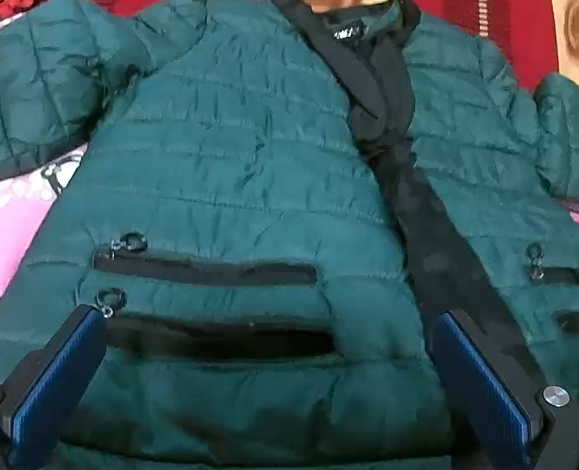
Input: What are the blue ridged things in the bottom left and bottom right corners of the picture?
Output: Gripper fingers
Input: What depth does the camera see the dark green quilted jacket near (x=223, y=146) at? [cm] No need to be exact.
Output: 26
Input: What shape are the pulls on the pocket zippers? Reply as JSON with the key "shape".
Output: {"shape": "ring"}
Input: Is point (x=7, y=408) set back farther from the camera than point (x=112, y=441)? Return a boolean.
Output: False
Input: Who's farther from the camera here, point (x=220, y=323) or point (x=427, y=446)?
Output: point (x=220, y=323)
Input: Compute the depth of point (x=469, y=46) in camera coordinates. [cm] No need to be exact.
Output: 40
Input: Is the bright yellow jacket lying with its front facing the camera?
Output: Yes, but it's dark green, not yellow
